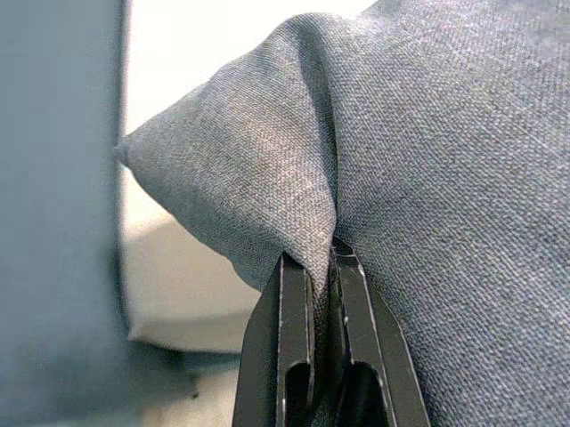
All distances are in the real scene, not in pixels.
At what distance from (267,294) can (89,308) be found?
1.204ft

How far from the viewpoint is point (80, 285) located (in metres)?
0.376

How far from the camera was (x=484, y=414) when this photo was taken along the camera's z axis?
0.067 metres

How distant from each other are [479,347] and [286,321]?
39mm

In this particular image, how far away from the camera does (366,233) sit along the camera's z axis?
3.76 inches

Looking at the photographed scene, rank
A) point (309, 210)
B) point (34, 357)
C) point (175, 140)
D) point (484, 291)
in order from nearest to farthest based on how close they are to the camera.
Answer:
point (484, 291) → point (309, 210) → point (175, 140) → point (34, 357)

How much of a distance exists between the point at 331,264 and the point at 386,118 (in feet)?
0.139

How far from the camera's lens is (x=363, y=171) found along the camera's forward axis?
3.89 inches

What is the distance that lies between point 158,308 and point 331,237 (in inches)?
12.64

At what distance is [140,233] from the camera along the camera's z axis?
410 millimetres

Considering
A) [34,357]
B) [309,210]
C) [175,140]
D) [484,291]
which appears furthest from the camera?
[34,357]

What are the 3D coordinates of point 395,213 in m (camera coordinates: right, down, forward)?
(0.027, 0.000, 0.092)

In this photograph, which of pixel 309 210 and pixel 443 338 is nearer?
pixel 443 338

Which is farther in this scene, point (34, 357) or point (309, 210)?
point (34, 357)

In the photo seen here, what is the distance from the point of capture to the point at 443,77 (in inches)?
3.76

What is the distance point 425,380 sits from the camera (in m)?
0.074

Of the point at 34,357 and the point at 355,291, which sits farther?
the point at 34,357

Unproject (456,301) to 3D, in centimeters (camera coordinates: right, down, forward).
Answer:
(3.6, 1.9, 7.7)

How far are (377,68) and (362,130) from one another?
0.019m

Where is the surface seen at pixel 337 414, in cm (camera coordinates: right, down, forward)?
(1.0, 4.1, 7.4)

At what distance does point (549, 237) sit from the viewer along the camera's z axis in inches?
2.93

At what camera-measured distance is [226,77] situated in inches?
5.08

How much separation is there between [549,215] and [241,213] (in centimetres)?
7.3
